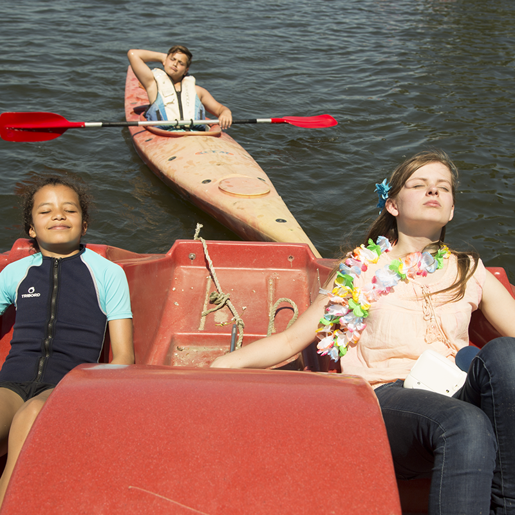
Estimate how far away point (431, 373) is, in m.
1.62
